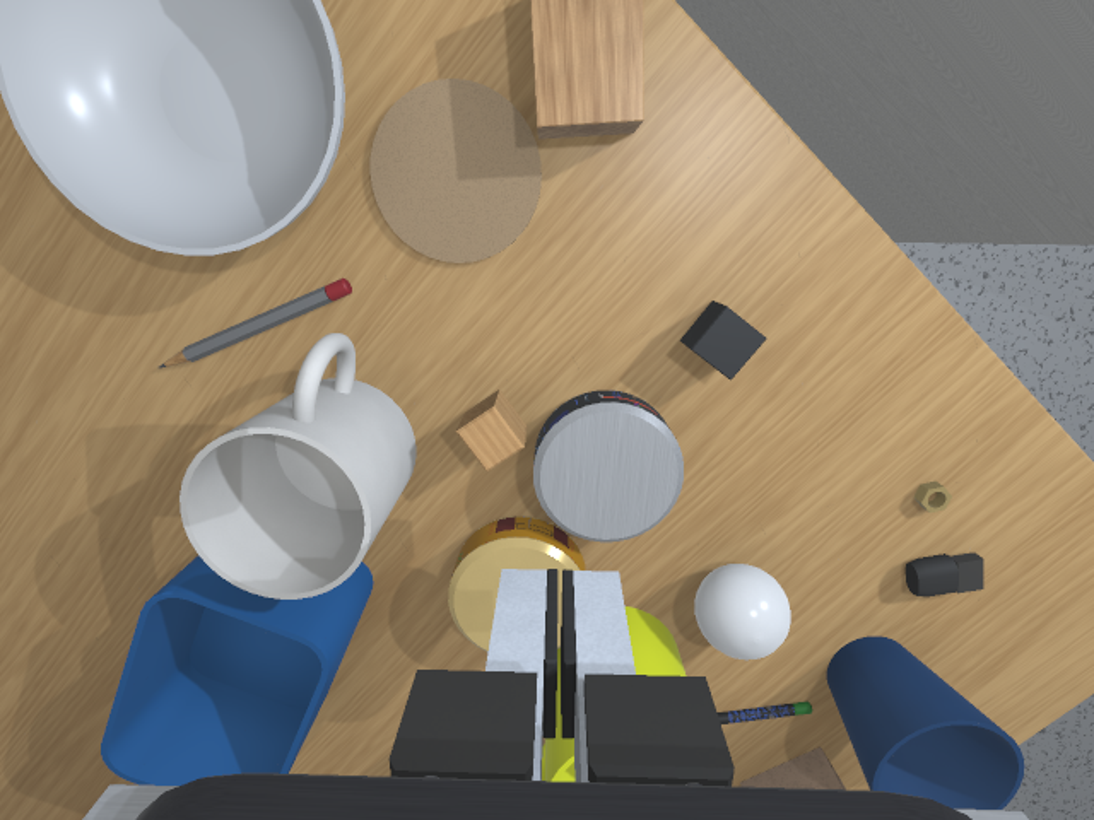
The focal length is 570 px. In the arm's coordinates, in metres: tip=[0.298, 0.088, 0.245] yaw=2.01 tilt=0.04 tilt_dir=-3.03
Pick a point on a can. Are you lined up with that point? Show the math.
Can: at (607, 467)
Where the gripper would land: (554, 381)
Offset right in the image: about 0.030 m
Offset up in the image: about -0.040 m
Image right, in the arm's axes = (cos(yaw), sin(yaw)) = (cos(2.01), sin(2.01)) = (-0.425, 0.905)
Image up, in the arm's axes = (-sin(yaw), cos(yaw)) = (-0.905, -0.425)
Move = offset right * image right + offset up * image up = 0.030 * (-0.425, 0.905) + (-0.040) * (-0.905, -0.425) = (0.023, 0.044) m
Target = tip + move = (0.298, 0.088) + (0.023, 0.044) = (0.321, 0.132) m
Length of the move = sqrt(0.023^2 + 0.044^2) = 0.050 m
Lined up (within 0.02 m)? 0.050 >= 0.02, so no
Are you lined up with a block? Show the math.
Block: at (493, 431)
Where the gripper would land: (554, 381)
Offset right in the image: about -0.033 m
Offset up in the image: about -0.019 m
Image right, in the arm's axes = (cos(yaw), sin(yaw)) = (cos(2.01), sin(2.01)) = (-0.425, 0.905)
Image up, in the arm's axes = (-sin(yaw), cos(yaw)) = (-0.905, -0.425)
Move = offset right * image right + offset up * image up = -0.033 * (-0.425, 0.905) + (-0.019) * (-0.905, -0.425) = (0.031, -0.022) m
Target = tip + move = (0.298, 0.088) + (0.031, -0.022) = (0.329, 0.066) m
Length of the move = sqrt(0.031^2 + (-0.022)^2) = 0.038 m
Lined up (within 0.02 m)? 0.038 >= 0.02, so no
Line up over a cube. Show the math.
Cube: at (723, 339)
Where the gripper would land: (554, 381)
Offset right in the image: about 0.088 m
Offset up in the image: about 0.033 m
Image right, in the arm's axes = (cos(yaw), sin(yaw)) = (cos(2.01), sin(2.01)) = (-0.425, 0.905)
Image up, in the arm's axes = (-sin(yaw), cos(yaw)) = (-0.905, -0.425)
Move = offset right * image right + offset up * image up = 0.088 * (-0.425, 0.905) + 0.033 * (-0.905, -0.425) = (-0.067, 0.066) m
Target = tip + move = (0.298, 0.088) + (-0.067, 0.066) = (0.231, 0.154) m
Length of the move = sqrt((-0.067)^2 + 0.066^2) = 0.094 m
Lined up before moving (within 0.02 m)? 0.094 >= 0.02, so no
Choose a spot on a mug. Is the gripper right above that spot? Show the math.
Mug: at (293, 491)
Where the gripper would land: (554, 381)
Offset right in the image: about -0.159 m
Offset up in the image: about -0.070 m
Image right, in the arm's axes = (cos(yaw), sin(yaw)) = (cos(2.01), sin(2.01)) = (-0.425, 0.905)
Image up, in the arm's axes = (-sin(yaw), cos(yaw)) = (-0.905, -0.425)
Move = offset right * image right + offset up * image up = -0.159 * (-0.425, 0.905) + (-0.070) * (-0.905, -0.425) = (0.131, -0.114) m
Target = tip + move = (0.298, 0.088) + (0.131, -0.114) = (0.429, -0.026) m
Length of the move = sqrt(0.131^2 + (-0.114)^2) = 0.174 m
Lined up (within 0.02 m)? 0.174 >= 0.02, so no
